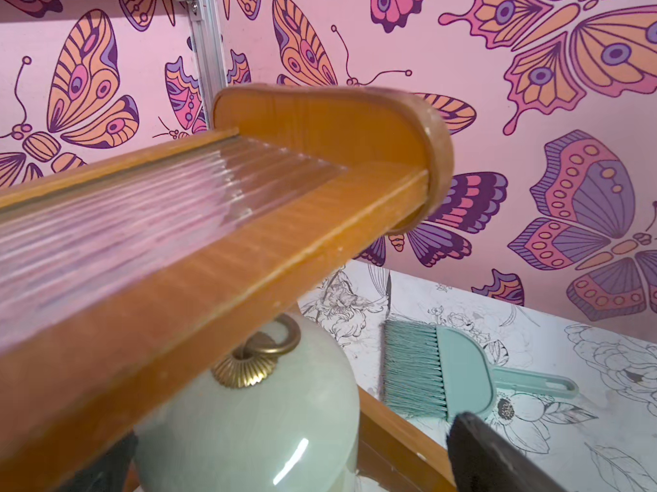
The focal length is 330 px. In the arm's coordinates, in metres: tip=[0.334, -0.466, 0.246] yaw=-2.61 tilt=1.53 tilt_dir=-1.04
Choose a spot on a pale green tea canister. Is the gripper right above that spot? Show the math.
Pale green tea canister: pixel (246, 463)
Where the gripper would land: (293, 428)
Gap right in the image ≈ -0.013 m
Gap up in the image ≈ -0.008 m
Image right, in the arm's axes = (cos(yaw), sin(yaw)) = (cos(-2.61), sin(-2.61)) = (-0.862, -0.507)
Image up, in the arm's axes = (-sin(yaw), cos(yaw)) = (0.507, -0.862)
Move = gap right · image right + gap up · image up = -0.013 · (-0.862, -0.507) + (-0.008) · (0.507, -0.862) = (0.007, 0.013) m
New position = tip + move = (0.334, -0.466) + (0.007, 0.013) = (0.341, -0.453) m
Length of the move = √(0.007² + 0.013²) = 0.015 m
Lined up (within 0.02 m)? 0.015 < 0.02, so yes
